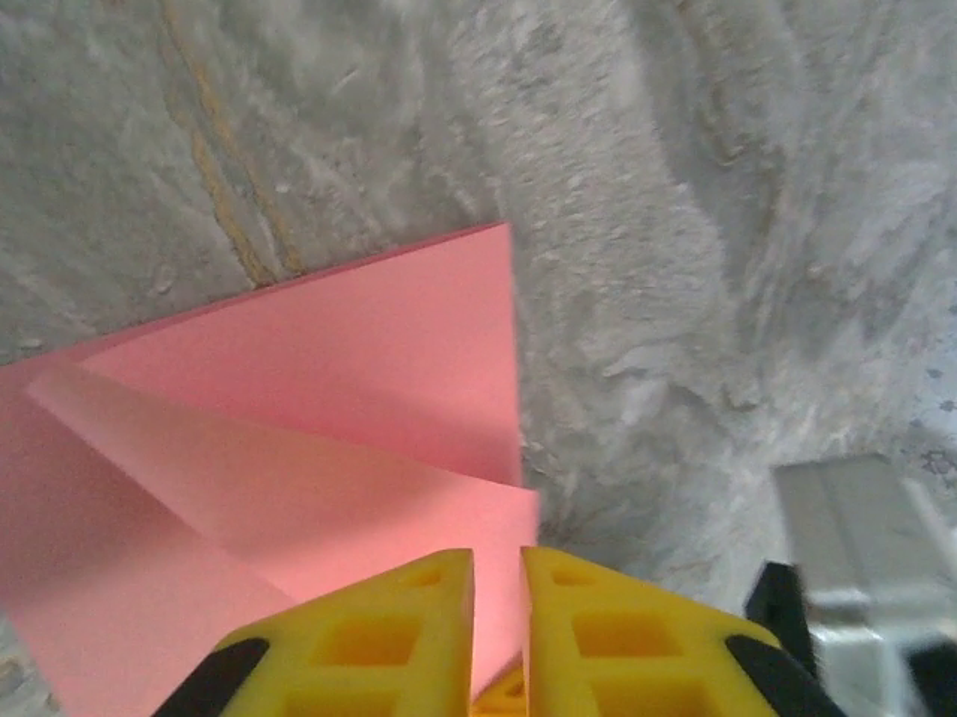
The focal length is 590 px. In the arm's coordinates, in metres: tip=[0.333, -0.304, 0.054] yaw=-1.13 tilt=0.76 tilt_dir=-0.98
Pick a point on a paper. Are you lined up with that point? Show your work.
Paper: at (299, 433)
Going straight down, the gripper lands at: (371, 490)
Error right in the image ≈ -0.014 m
Error up in the image ≈ 0.018 m
Image right, in the arm's axes = (cos(yaw), sin(yaw)) = (cos(-1.13), sin(-1.13)) = (0.427, -0.904)
Image up, in the arm's axes = (-sin(yaw), cos(yaw)) = (0.904, 0.427)
Move = error right * image right + error up * image up = -0.014 * (0.427, -0.904) + 0.018 * (0.904, 0.427) = (0.010, 0.020) m
New position = tip + move = (0.333, -0.304) + (0.010, 0.020) = (0.343, -0.284) m
Length of the move = sqrt(0.010^2 + 0.020^2) = 0.022 m
Lined up (within 0.02 m)? 0.022 >= 0.02, so no
